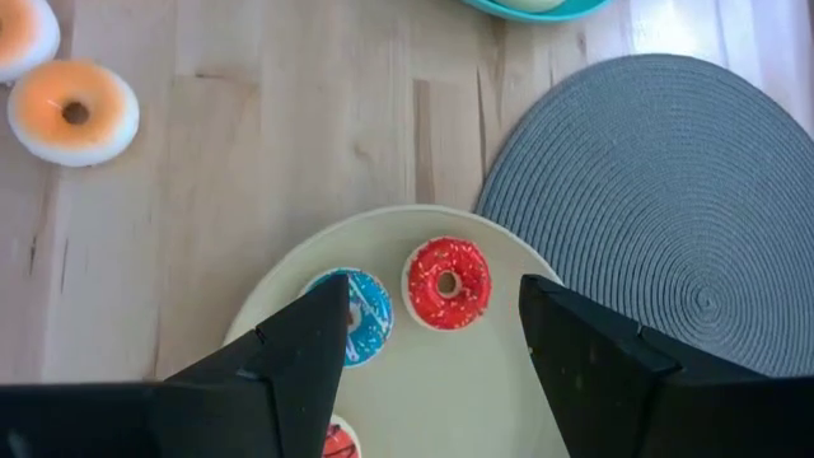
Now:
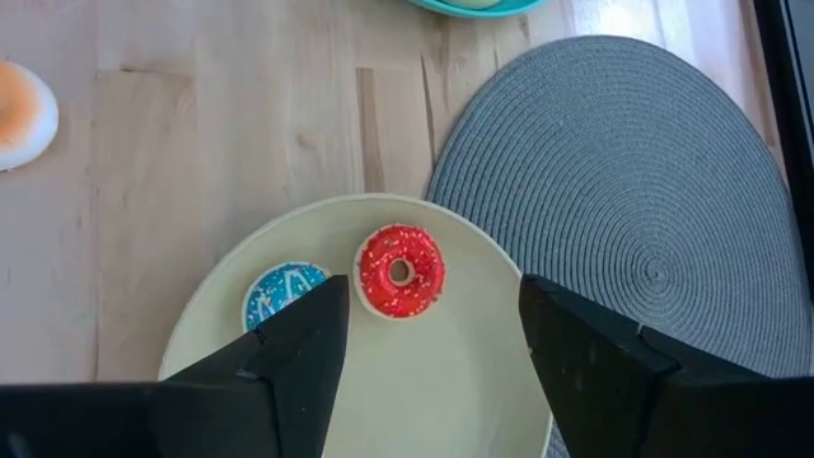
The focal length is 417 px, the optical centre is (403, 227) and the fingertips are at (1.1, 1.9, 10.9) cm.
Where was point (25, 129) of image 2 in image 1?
[108, 128]
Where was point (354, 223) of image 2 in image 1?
[404, 233]
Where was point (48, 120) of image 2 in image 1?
[129, 120]
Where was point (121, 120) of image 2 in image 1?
[192, 123]
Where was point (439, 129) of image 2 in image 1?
[491, 143]
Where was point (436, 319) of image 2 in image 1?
[481, 335]
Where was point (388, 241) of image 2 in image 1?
[438, 252]
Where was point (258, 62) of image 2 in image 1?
[320, 72]
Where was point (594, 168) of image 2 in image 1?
[647, 189]
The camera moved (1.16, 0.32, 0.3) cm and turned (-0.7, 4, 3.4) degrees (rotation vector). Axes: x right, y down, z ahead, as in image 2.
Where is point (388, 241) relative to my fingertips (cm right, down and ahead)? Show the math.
Match in image 1: (438, 252)
Lens distortion: small
With the camera's turn undone = (438, 252) rotated by (0.7, -4, -3.4) degrees = (410, 246)
Disparity in x = 410 - 388 = 22 px
Pixels from centre = 410 - 403 = 7 px
Depth = (focal length · move right - pixels from centre · move ahead) / disparity = (417 · 1.16 - 7 · 0.3) / 22 = (483.72 - 2.1) / 22 = 481.62 / 22 = 21.9 cm
Right of the camera = (x - centre x) · depth / focal length = (388 - 403) · 21.9 / 417 = -0.8 cm
Down from the camera = (y - centre y) · depth / focal length = (241 - 227) · 21.9 / 417 = 0.7 cm
From the fingertips = (right, down, depth) - fingertips = (-0.8, 0.7, 21.9) - (1.1, 1.9, 10.9) = (-1.9, -1.2, 11.0) cm
Is that point where the fingertips would close? no
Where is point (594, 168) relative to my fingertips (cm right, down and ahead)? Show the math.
Match in image 1: (647, 189)
Lens distortion: small, but there's too little parallax to triangulate reliably
Depth by eye ≈ 29.9 cm
Right of the camera = (x - centre x) · depth / focal length = (594 - 403) · 29.9 / 417 = 13.7 cm
Down from the camera = (y - centre y) · depth / focal length = (168 - 227) · 29.9 / 417 = -4.2 cm
From the fingertips = (right, down, depth) - fingertips = (13.7, -4.2, 29.9) - (1.1, 1.9, 10.9) = (12.6, -6.1, 19.0) cm
Is that point where the fingertips would close? no
